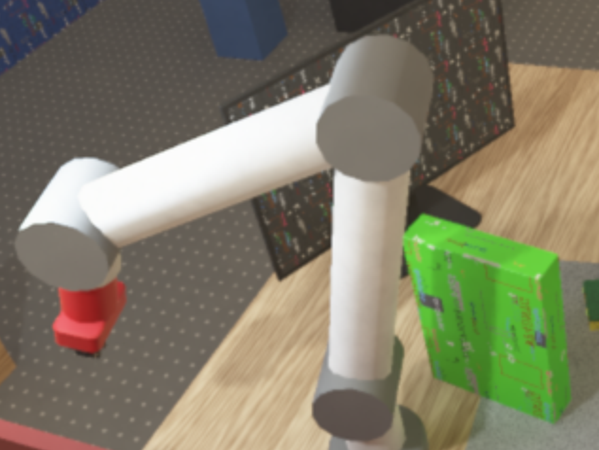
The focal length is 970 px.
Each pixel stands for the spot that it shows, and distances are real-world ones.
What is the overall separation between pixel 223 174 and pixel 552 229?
0.806 metres

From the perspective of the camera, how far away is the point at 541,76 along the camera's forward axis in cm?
205.3

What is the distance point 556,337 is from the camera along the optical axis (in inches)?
49.82

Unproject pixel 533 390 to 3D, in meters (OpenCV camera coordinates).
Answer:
(0.325, 0.231, 1.325)

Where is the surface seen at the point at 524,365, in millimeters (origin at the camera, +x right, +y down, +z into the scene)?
(307, 193, 1303)

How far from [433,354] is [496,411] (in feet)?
0.405

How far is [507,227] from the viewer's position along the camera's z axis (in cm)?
169.8

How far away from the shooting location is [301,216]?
1575mm

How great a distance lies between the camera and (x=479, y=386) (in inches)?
55.34

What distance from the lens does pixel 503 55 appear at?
5.558 feet

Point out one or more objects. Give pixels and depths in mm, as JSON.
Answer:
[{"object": "box", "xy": [490, 316], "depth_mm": 1284}]

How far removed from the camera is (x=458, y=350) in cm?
138.2

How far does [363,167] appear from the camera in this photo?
0.985m
